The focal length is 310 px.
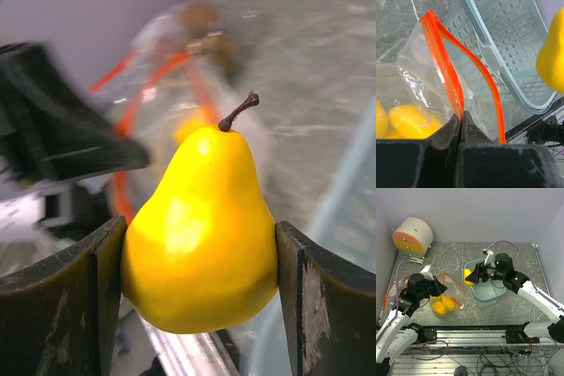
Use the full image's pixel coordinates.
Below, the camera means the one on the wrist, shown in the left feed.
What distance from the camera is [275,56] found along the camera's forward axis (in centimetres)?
47.0

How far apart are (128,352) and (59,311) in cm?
165.8

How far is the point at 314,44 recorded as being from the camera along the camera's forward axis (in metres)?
0.434

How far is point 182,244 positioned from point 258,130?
1.226ft

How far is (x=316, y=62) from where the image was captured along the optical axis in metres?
0.425

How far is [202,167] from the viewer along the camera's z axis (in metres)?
0.118

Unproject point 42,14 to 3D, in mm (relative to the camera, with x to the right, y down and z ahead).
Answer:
(-251, -301, 560)

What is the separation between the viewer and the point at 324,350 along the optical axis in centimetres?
7.4

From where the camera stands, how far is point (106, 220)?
0.522 meters

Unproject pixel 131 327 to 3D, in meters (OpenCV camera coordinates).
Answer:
(-0.272, 0.686, 1.556)

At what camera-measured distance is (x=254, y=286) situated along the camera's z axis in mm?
115

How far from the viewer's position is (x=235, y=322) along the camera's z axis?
11.7 cm

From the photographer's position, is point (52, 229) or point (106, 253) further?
point (52, 229)

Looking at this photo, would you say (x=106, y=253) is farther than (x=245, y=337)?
No

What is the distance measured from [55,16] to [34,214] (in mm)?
358

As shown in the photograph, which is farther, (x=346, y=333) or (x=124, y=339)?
(x=124, y=339)
